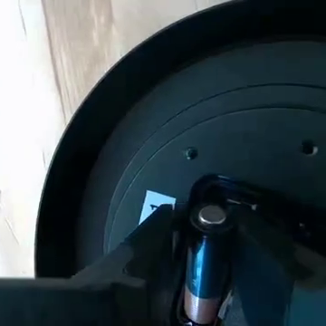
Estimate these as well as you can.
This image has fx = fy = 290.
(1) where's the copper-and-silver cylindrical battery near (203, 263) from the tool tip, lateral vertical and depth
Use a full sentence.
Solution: From the current fingertip position, the copper-and-silver cylindrical battery near (203, 263) is reached by moving 0.0 cm right, 0.5 cm down and 2.0 cm back.
